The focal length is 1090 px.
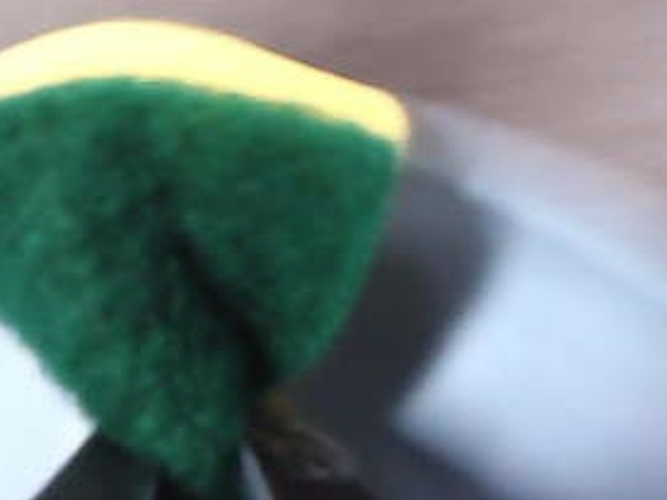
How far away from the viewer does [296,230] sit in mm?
108

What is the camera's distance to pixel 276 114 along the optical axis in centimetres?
10.6

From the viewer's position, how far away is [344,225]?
10.9 cm

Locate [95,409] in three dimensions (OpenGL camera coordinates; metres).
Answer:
(-0.023, -0.015, -0.104)

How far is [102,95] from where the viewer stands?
0.101m

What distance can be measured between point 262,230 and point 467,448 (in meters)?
0.194

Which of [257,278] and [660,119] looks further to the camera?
[660,119]

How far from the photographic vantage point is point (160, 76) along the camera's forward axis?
4.11 inches

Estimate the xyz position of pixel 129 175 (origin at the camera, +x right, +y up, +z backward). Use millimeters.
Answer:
(-19, 7, -102)

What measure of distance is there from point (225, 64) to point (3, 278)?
3.1cm

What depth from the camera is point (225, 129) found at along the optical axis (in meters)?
0.104

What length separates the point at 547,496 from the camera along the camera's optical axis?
11.19 inches

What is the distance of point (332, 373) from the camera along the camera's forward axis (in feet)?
0.960

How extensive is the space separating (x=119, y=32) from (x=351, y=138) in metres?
0.035

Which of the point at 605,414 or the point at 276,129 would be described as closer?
the point at 276,129

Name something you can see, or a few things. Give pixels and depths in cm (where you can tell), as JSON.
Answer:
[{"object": "plate", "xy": [615, 341]}, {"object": "sponge", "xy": [138, 240], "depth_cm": 10.2}]

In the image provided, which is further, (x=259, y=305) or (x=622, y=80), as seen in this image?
(x=622, y=80)

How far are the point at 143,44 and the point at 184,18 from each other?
27.1 cm
